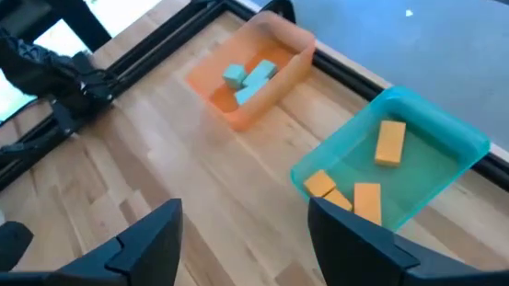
Aligning the TCP with the teal bin seen at (463,135) requires a shift to the right.
Moving straight along its axis, the tool tip reaches the level of the teal bin seen at (463,135) after 0.230 metres.
